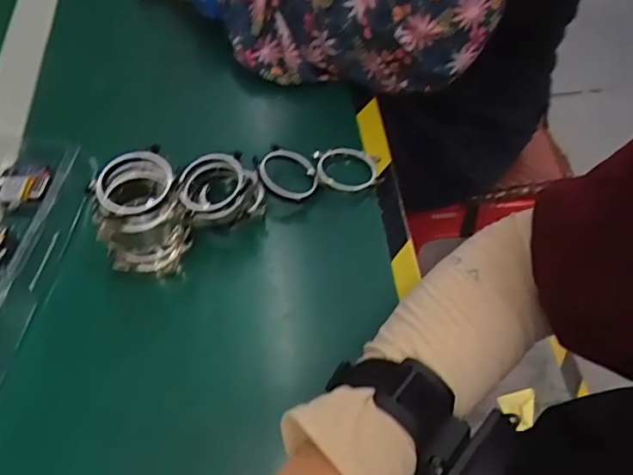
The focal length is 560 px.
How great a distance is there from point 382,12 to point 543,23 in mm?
223

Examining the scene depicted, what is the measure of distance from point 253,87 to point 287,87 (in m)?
0.035

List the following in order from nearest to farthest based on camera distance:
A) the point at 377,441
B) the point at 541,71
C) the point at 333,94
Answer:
1. the point at 377,441
2. the point at 333,94
3. the point at 541,71

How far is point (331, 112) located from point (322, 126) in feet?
0.078

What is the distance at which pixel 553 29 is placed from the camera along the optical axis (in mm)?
613

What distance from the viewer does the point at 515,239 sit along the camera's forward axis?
1.087ft

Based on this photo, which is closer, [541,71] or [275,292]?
[275,292]

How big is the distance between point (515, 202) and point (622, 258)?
0.563m

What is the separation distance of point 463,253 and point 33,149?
13.32 inches

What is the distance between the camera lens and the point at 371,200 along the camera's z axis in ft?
1.412

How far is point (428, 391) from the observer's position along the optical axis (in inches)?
11.39

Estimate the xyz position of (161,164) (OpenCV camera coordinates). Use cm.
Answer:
(-9.8, -4.6, 35.4)

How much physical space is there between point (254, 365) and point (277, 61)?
0.876 ft

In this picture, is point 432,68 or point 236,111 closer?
point 432,68

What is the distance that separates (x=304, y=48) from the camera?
491mm

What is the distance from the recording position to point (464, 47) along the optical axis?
466mm

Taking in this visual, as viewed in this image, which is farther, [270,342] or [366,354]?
[270,342]

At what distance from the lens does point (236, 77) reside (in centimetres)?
51.4

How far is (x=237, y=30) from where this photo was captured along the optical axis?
0.511 meters

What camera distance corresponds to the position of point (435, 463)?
0.930 feet

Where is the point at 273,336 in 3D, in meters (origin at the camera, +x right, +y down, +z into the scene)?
(-0.035, 0.082, 0.469)

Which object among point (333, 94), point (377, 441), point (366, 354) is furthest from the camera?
point (333, 94)

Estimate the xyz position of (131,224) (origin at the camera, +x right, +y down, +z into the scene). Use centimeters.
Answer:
(-11.4, -0.8, 34.6)
